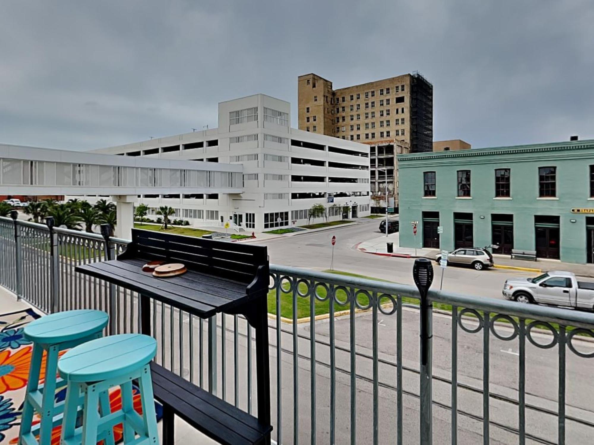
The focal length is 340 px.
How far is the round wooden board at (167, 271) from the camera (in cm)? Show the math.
Endpoints: (152, 272), (186, 269)
True size ~ 22.2 cm
Size in pixels = sqrt((186 - 152)**2 + (272 - 269)**2) = 34 px
Depth = focal length * true size / size in pixels = 340 * 22.2 / 34 = 222.0 cm
